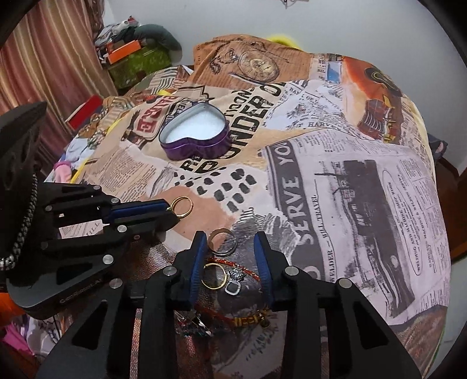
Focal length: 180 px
depth order the purple heart-shaped jewelry box vs the newspaper-print blanket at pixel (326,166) - farther ... The purple heart-shaped jewelry box.
the purple heart-shaped jewelry box width (real) ... 3.8 inches.
